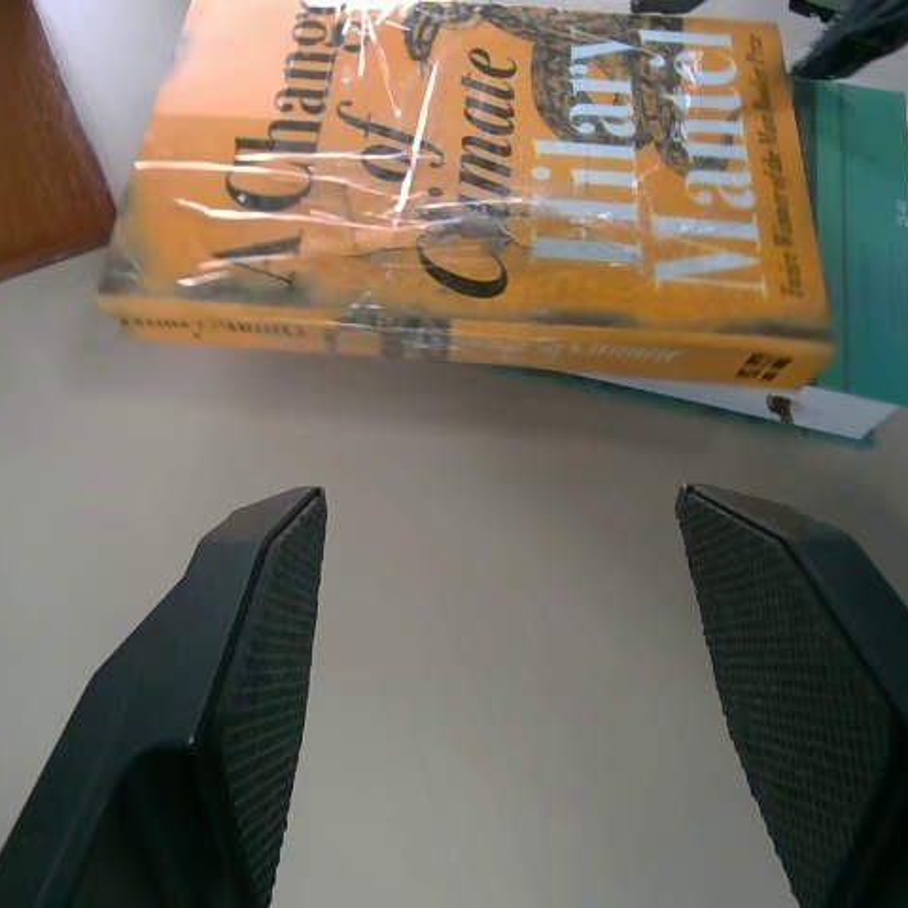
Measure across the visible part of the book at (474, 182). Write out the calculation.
True size ≈ 24.1 cm
Opposite edges: (140, 158), (808, 207)
Apparent size = √((808 − 140)² + (207 − 158)²) = 670 px
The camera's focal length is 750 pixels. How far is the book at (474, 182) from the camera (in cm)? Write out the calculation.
Distance from the camera = focal length × true size / apparent size = 750 × 24.1 / 670 = 27.0 cm
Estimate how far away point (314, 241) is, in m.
0.252
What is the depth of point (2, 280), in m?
0.315
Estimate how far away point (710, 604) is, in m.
0.096
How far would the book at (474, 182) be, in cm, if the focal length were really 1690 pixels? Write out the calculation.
Distance from the camera = focal length × true size / apparent size = 1690 × 24.1 / 670 = 60.8 cm
